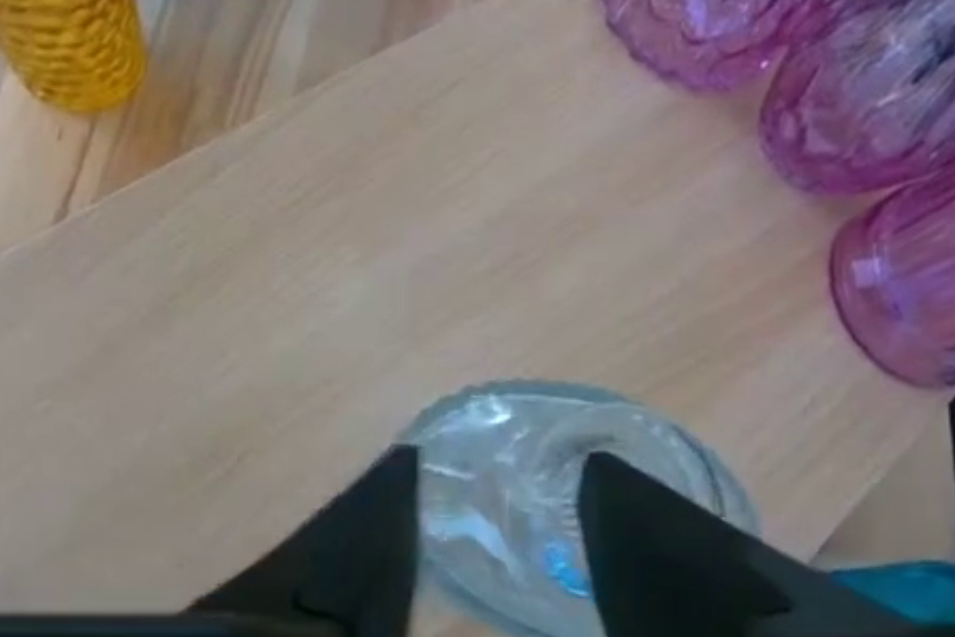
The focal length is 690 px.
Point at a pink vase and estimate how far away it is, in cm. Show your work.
Location: (706, 24)
Edge pixels: (614, 29), (808, 29)
Span in pixels = 808 - 614 = 194 px
Physical span ≈ 5.9 cm
Distance = focal length · physical span / span in pixels = 690 · 5.9 / 194 = 21.0 cm
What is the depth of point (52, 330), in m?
0.17
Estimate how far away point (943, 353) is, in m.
0.21
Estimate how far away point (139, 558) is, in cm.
15.8
